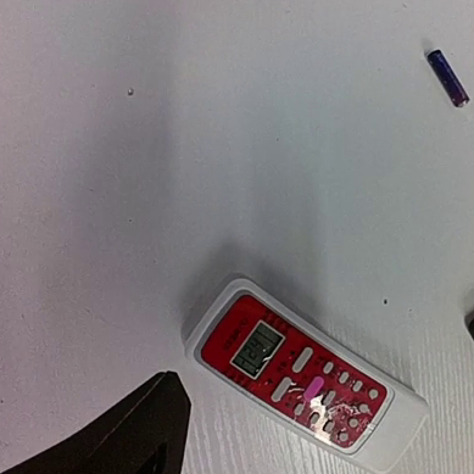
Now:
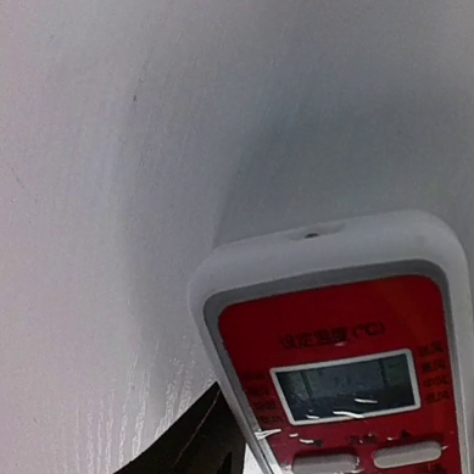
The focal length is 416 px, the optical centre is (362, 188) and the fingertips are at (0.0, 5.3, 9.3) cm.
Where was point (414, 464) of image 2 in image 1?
[308, 361]
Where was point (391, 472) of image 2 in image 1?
[306, 372]
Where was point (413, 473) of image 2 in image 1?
[315, 367]
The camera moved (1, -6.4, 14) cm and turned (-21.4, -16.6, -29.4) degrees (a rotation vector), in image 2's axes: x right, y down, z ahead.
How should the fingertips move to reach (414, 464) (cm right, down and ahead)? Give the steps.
In image 1: (308, 361)
Lens distortion: too large to triangulate
Depth by eye ≈ 7.8 cm
Right of the camera ≈ 1.2 cm
Down from the camera ≈ 6.1 cm
From the fingertips = (right, down, depth) - fingertips = (1.2, 6.1, 7.8) - (0.0, 5.3, 9.3) = (1.2, 0.8, -1.5) cm
Between the fingers? yes
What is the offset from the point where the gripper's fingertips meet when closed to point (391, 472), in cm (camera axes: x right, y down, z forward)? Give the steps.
In image 1: (306, 372)
Lens distortion: too large to triangulate
Depth by eye ≈ 7.8 cm
Right of the camera ≈ 0.7 cm
Down from the camera ≈ 6.3 cm
From the fingertips = (right, down, depth) - fingertips = (0.7, 6.3, 7.8) - (0.0, 5.3, 9.3) = (0.7, 1.0, -1.5) cm
Between the fingers? yes
